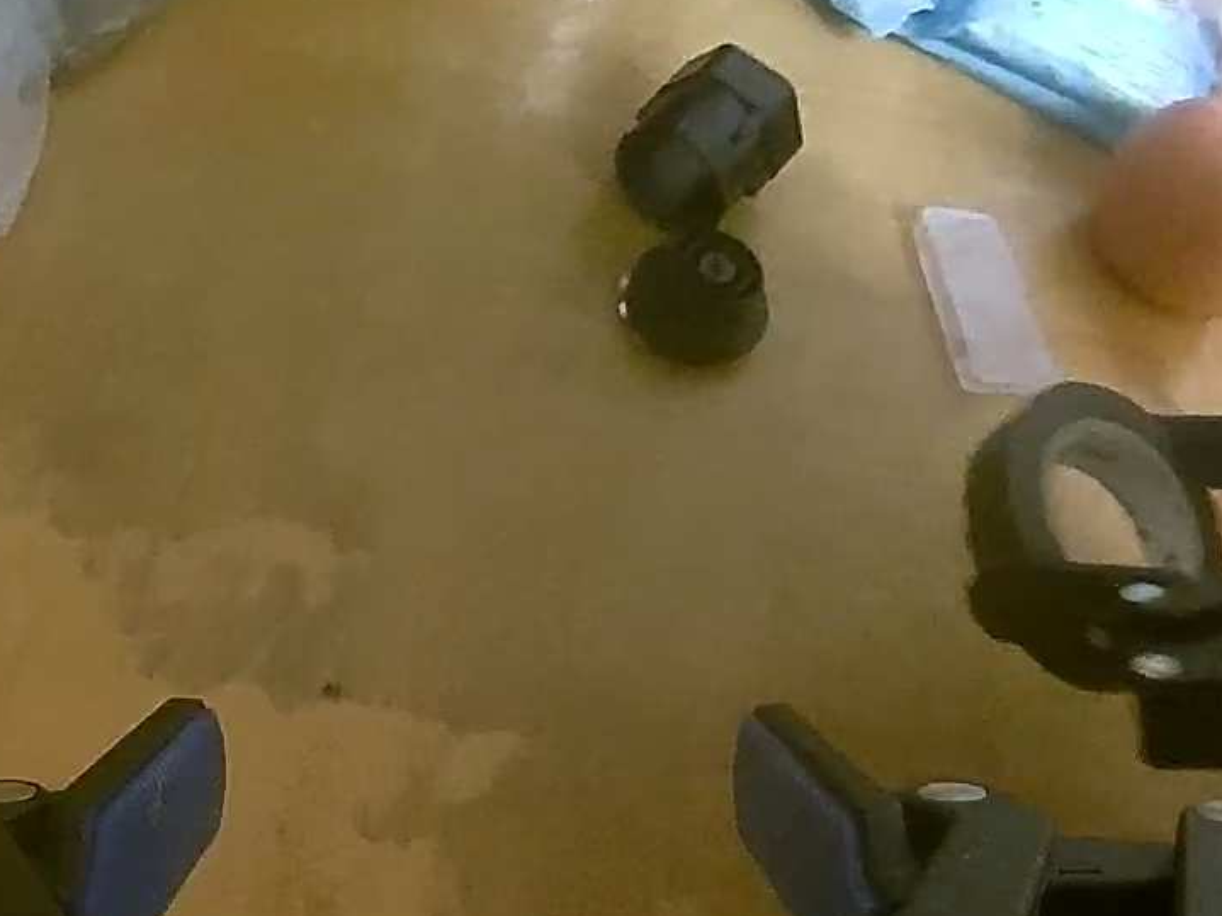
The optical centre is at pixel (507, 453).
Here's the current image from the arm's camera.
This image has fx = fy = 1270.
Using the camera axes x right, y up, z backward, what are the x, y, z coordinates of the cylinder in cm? (6.4, 8.7, -34.7)
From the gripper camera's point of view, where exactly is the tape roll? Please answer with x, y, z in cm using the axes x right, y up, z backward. (11.5, -0.8, -26.1)
